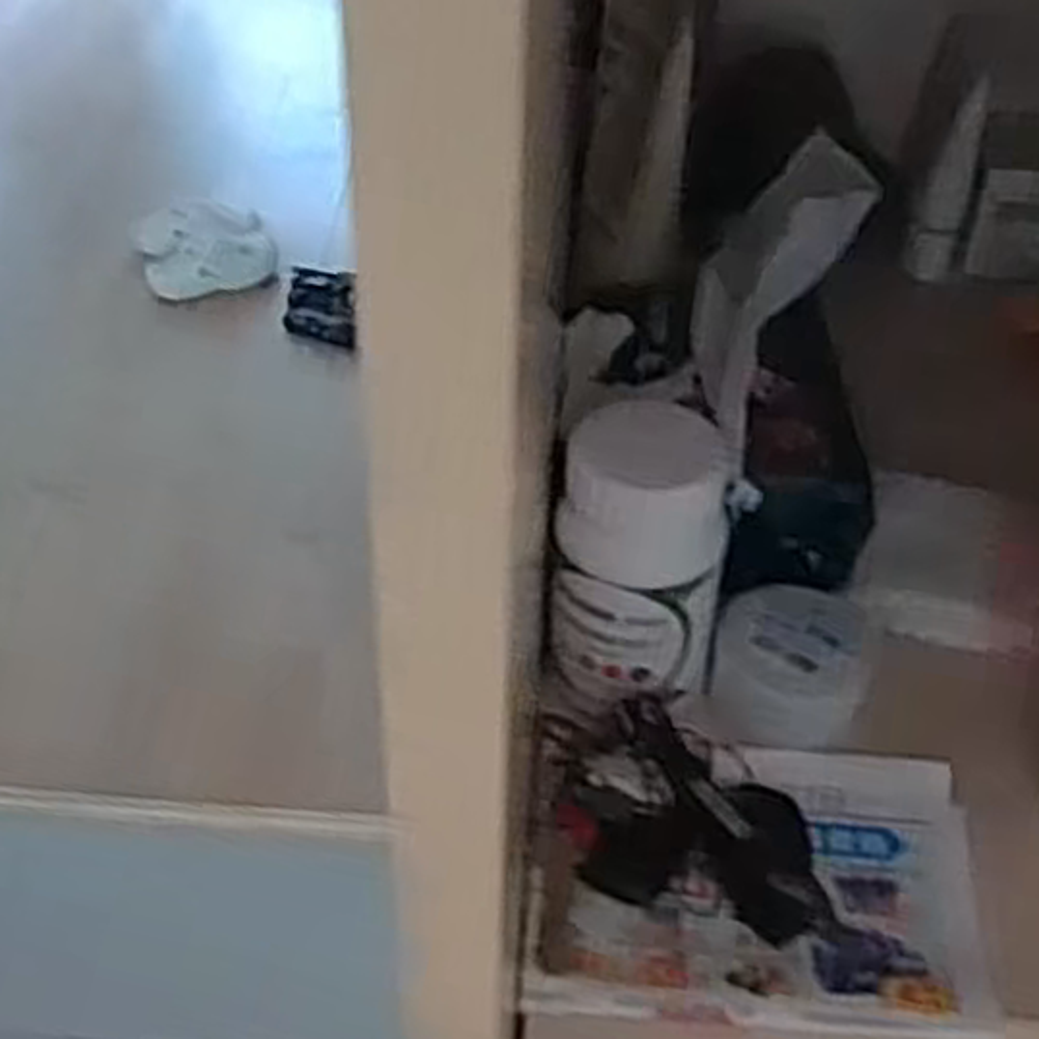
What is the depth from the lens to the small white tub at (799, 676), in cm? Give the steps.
Opposite edges: (789, 585), (789, 749)
Actual size across the line of sight ≈ 5.9 cm
Size in pixels = 749 - 585 = 164 px
Focal length ≈ 1440 px
Depth = focal length × actual size / size in pixels = 1440 × 5.9 / 164 = 51.8 cm
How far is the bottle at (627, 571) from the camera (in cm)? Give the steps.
Opposite edges: (645, 397), (627, 697)
Actual size across the line of sight ≈ 10.4 cm
Size in pixels = √((645 - 627)² + (697 - 397)²) = 301 px
Depth = focal length × actual size / size in pixels = 1440 × 10.4 / 301 = 49.8 cm
